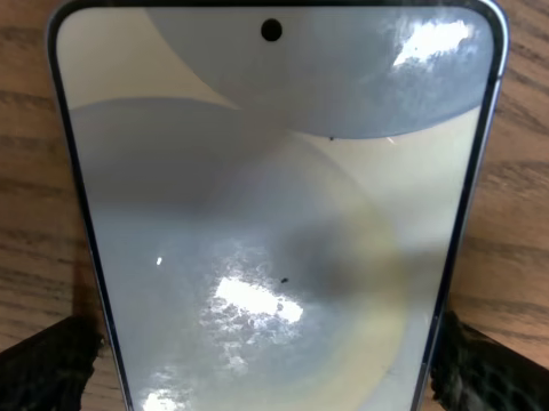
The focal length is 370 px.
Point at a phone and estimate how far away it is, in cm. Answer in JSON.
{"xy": [278, 120], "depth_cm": 6.5}
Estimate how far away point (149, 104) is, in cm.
6.5
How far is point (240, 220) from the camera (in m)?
0.07
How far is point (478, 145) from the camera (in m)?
0.07
